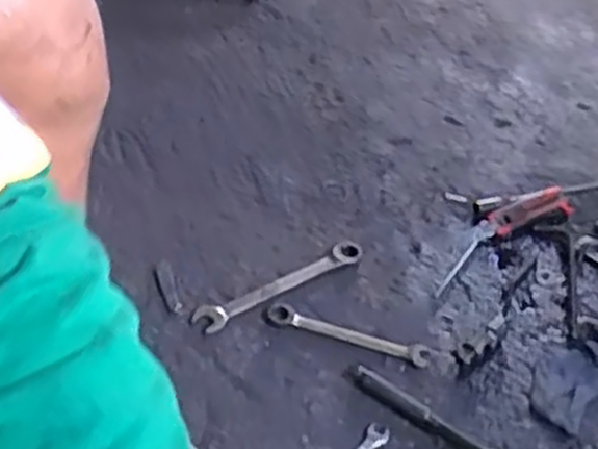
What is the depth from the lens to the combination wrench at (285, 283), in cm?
93.2
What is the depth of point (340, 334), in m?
0.88
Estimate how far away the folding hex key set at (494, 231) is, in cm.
104.2
